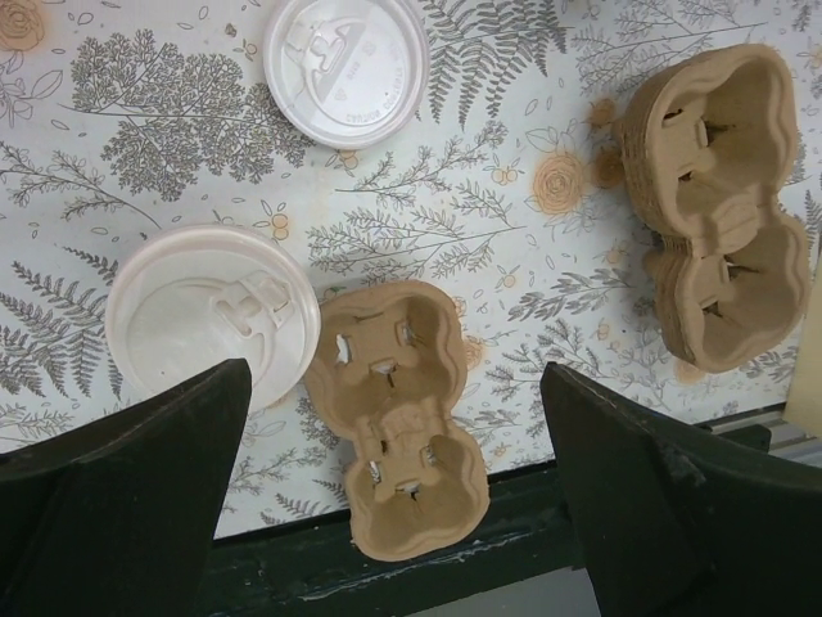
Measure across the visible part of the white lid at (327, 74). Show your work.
Real size ≈ 9.1 cm
Endpoints: (266, 74), (427, 74)
Size in pixels = 427 − 266 = 161 px
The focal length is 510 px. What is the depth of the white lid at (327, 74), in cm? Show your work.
Depth = focal length × real size / size in pixels = 510 × 9.1 / 161 = 28.8 cm
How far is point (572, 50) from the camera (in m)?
0.332
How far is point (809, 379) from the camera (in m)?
0.470
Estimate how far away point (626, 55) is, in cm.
34.2
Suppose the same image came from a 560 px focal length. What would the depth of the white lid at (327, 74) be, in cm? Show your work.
Depth = focal length × real size / size in pixels = 560 × 9.1 / 161 = 31.7 cm
